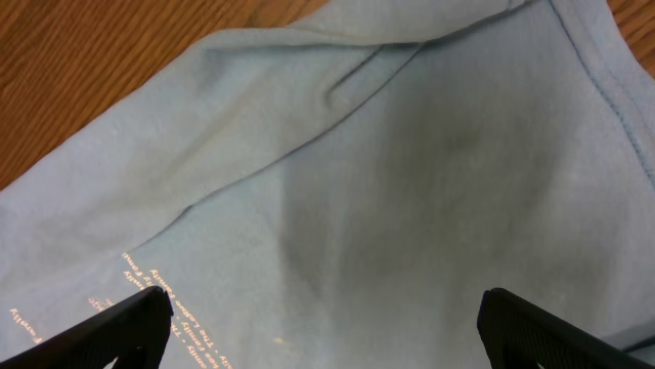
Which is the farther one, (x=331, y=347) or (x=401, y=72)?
(x=331, y=347)

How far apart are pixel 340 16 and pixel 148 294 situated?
12.9 centimetres

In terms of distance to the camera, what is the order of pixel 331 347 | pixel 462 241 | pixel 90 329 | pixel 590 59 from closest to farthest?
pixel 90 329
pixel 590 59
pixel 462 241
pixel 331 347

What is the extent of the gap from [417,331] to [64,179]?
225 mm

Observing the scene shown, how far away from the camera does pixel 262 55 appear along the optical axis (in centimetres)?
15.7

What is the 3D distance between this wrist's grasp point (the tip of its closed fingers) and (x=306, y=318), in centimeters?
9.7

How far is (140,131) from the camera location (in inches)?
7.19

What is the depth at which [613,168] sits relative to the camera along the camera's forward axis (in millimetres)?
131

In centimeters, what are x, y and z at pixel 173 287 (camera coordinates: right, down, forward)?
(-9.2, 6.4, 20.2)

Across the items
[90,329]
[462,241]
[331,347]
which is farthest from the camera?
[331,347]

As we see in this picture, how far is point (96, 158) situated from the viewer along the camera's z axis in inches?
7.63

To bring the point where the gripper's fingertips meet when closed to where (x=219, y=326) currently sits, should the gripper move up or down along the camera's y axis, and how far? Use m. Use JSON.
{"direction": "down", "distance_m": 0.051}

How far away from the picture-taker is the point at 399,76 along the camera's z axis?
0.144 meters

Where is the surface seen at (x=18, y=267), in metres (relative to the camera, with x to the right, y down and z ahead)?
(-0.211, 0.058, 0.227)

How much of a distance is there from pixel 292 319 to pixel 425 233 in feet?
0.292

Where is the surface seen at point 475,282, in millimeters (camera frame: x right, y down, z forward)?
(71, 47, 155)

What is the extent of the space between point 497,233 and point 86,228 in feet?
0.773

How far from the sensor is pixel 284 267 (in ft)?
0.589

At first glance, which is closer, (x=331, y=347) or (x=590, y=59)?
(x=590, y=59)

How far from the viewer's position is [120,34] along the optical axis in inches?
6.84

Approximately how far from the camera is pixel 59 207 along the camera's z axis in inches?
8.30

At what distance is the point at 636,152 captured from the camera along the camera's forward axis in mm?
128

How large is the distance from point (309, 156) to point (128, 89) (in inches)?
4.28

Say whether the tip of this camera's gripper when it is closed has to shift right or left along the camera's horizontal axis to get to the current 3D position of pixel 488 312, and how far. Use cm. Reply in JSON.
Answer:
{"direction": "right", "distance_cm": 4.5}

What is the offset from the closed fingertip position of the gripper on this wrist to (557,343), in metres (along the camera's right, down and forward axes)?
(0.046, -0.003, -0.030)

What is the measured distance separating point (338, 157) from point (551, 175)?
91mm

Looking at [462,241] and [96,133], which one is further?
[96,133]
